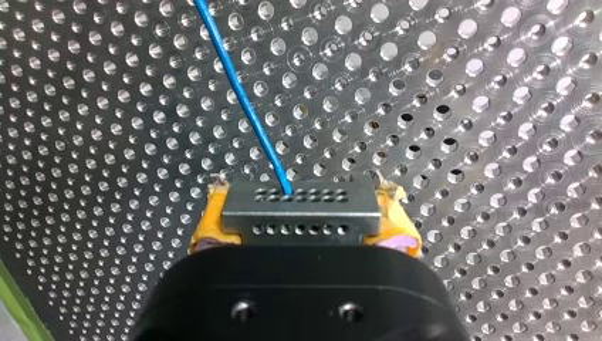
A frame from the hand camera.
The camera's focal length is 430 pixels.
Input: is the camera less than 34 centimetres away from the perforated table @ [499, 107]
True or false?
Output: true
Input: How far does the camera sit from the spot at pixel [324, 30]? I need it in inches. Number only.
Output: 10.2
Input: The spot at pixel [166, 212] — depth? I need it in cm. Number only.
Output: 36.2
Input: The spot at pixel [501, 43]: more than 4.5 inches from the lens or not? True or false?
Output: true
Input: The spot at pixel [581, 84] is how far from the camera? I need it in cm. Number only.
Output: 23.2
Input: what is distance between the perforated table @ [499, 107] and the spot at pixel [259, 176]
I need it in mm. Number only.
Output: 167
